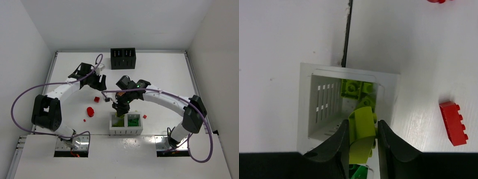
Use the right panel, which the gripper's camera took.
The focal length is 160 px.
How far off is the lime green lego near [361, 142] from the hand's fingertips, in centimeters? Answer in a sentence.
The gap from the gripper tips to the lime green lego near [361, 142] is around 2.3 cm.
